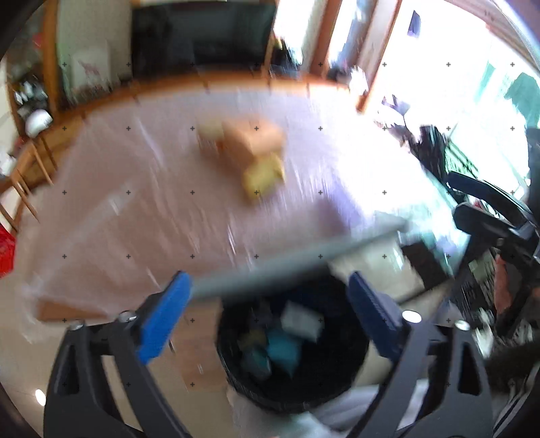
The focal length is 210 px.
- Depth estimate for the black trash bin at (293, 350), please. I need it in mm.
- 349 millimeters from the camera.
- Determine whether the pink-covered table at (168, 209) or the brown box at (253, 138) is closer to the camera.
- I'd say the pink-covered table.
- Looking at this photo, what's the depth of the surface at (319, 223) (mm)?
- Looks like 226 millimeters.
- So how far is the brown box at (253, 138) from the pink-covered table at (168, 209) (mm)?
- My estimate is 126 millimeters.
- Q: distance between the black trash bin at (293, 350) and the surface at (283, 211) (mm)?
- ~294 millimeters
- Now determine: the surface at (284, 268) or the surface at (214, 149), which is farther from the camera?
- Farther: the surface at (214, 149)
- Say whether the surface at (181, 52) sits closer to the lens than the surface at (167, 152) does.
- Nope
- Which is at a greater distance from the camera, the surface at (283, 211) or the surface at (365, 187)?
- Looks like the surface at (365, 187).
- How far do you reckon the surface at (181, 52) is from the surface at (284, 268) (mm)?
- The distance is about 1851 millimeters.
